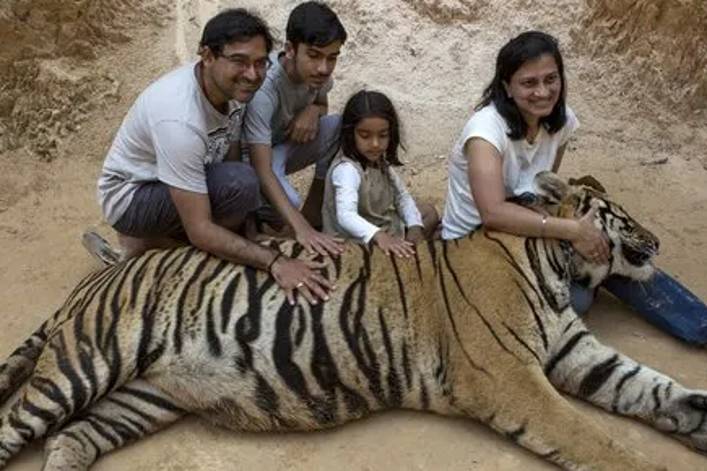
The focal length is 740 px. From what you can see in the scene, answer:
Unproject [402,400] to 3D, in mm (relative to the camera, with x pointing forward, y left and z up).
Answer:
(2958, -197, -671)

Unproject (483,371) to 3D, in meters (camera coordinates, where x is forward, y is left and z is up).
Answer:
(2.84, -0.50, -0.53)

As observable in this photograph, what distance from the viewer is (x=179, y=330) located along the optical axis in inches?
117

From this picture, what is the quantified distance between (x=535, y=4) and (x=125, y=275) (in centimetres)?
410

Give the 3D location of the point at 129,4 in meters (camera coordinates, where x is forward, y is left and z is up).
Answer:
(5.69, 1.71, 1.76)

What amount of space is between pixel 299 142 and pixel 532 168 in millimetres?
1245

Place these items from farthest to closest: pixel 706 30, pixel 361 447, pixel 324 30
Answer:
1. pixel 706 30
2. pixel 324 30
3. pixel 361 447

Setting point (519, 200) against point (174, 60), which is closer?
point (519, 200)

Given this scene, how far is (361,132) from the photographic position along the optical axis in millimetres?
3684

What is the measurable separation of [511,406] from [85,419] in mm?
1686

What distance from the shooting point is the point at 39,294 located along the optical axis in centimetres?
391

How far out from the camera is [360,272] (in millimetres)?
3124

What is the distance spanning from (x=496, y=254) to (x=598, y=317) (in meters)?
0.83

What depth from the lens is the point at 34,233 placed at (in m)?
4.53

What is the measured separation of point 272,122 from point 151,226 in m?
0.81

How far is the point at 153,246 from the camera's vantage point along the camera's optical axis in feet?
12.6

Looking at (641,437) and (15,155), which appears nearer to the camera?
(641,437)

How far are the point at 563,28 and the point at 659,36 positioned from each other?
29.9 inches

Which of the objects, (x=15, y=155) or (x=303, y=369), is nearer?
(x=303, y=369)

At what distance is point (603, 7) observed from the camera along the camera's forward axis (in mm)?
5592

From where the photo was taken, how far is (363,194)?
12.4ft

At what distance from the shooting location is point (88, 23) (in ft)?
17.8

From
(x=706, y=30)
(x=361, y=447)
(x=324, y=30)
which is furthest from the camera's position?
(x=706, y=30)
